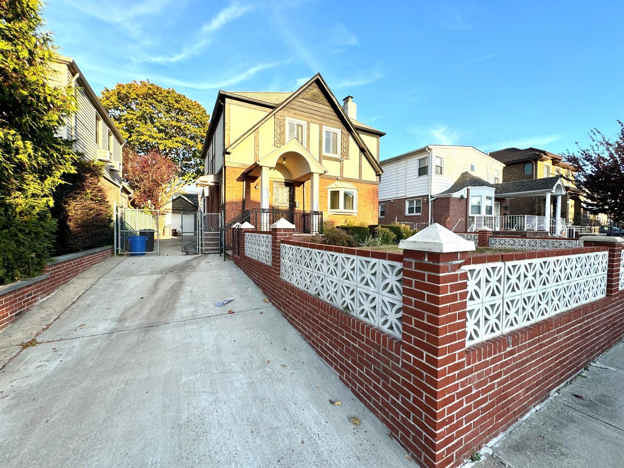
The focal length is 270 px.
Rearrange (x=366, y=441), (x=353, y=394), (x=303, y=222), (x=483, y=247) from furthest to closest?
1. (x=303, y=222)
2. (x=483, y=247)
3. (x=353, y=394)
4. (x=366, y=441)

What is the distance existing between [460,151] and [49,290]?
2154 centimetres

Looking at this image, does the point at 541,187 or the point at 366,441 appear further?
the point at 541,187

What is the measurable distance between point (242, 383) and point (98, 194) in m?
9.21

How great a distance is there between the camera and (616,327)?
3922mm

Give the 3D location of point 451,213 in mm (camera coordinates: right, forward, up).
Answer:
(8742, 16625, 1280)

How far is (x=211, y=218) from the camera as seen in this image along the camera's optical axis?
11.1 metres

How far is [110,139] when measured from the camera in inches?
569

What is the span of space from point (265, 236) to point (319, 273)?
8.13 ft

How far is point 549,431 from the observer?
232cm

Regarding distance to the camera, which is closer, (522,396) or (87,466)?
(87,466)

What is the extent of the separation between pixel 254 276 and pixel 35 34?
19.5ft

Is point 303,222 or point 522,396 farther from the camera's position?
point 303,222

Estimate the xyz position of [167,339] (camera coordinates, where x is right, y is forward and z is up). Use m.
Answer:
(-1.99, 3.64, -1.45)

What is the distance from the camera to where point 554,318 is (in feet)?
9.43

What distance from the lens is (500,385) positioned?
229cm

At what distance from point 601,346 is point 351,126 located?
485 inches

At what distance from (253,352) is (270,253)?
87.1 inches

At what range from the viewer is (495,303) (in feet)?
7.60

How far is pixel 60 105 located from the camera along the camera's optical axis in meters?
4.90

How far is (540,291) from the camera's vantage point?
2.76 metres

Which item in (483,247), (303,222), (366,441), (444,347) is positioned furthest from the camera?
(303,222)

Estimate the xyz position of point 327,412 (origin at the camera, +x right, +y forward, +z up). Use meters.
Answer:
(0.14, 2.46, -1.66)
